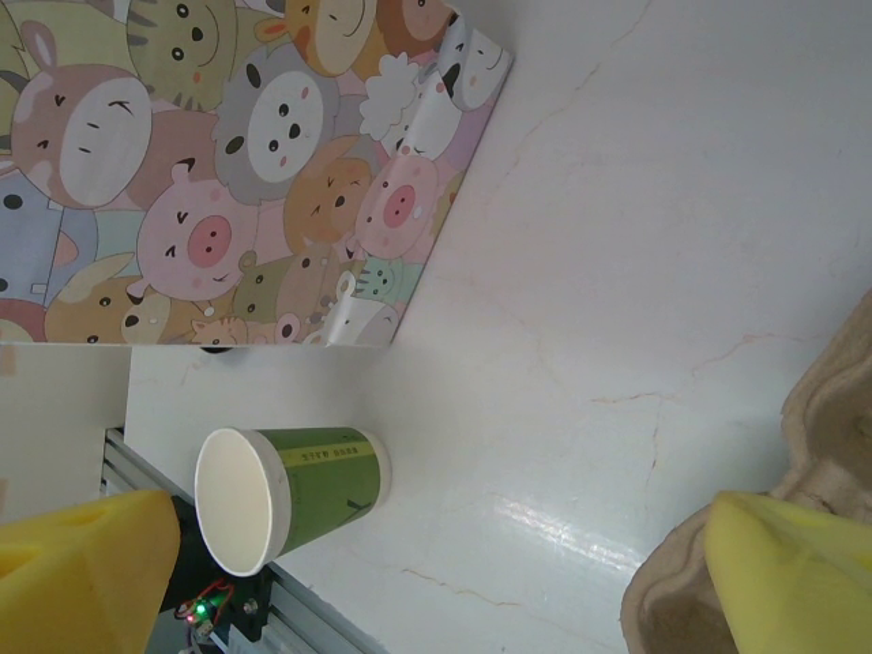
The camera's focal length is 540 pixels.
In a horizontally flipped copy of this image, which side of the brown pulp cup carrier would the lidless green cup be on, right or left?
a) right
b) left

a

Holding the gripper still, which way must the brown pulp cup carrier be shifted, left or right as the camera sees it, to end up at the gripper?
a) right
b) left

b

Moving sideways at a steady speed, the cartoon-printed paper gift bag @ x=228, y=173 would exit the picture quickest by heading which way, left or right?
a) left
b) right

a

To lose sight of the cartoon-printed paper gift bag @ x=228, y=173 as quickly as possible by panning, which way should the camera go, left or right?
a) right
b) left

a

